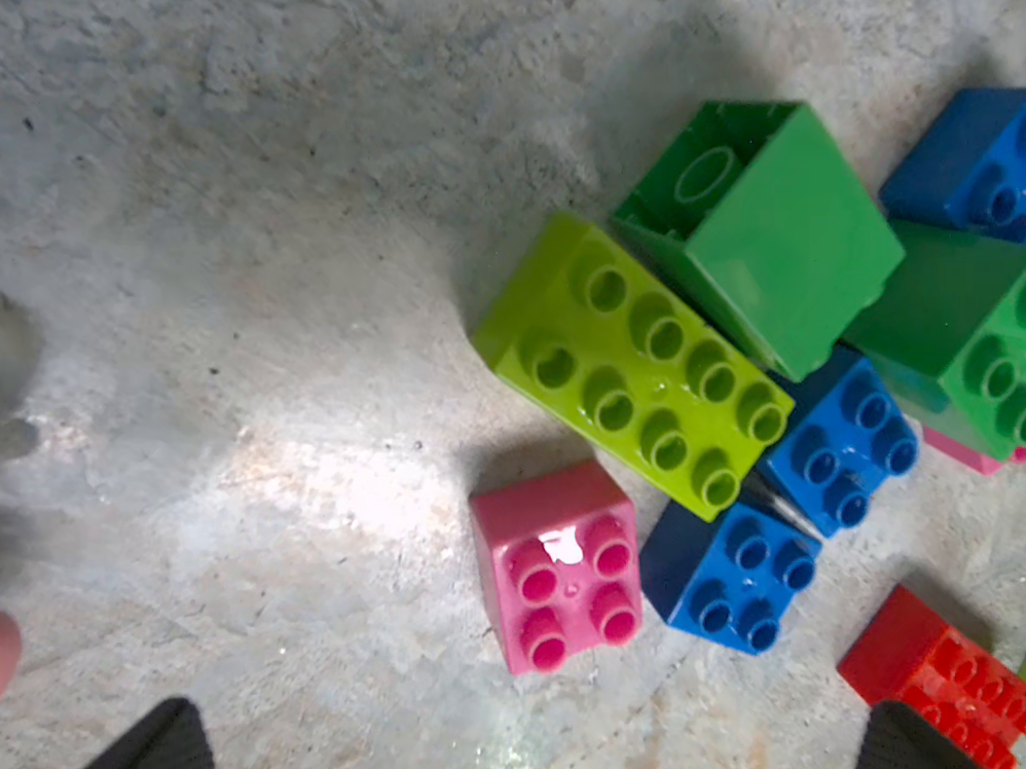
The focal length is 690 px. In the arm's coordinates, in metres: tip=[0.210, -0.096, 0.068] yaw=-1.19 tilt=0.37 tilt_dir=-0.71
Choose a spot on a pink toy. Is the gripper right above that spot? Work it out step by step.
Pink toy: at (555, 524)
Where the gripper would land: (443, 496)
Error right in the image ≈ 0.019 m
Error up in the image ≈ 0.001 m
Image right, in the arm's axes = (cos(yaw), sin(yaw)) = (cos(-1.19), sin(-1.19)) = (0.372, -0.928)
Image up, in the arm's axes = (-sin(yaw), cos(yaw)) = (0.928, 0.372)
Move = error right × image right + error up × image up = 0.019 × (0.372, -0.928) + 0.001 × (0.928, 0.372) = (0.008, -0.017) m
Target = tip + move = (0.210, -0.096) + (0.008, -0.017) = (0.218, -0.113) m
Length of the move = √(0.008² + (-0.017)²) = 0.019 m
Lined up (within 0.02 m)? 0.019 < 0.02, so yes
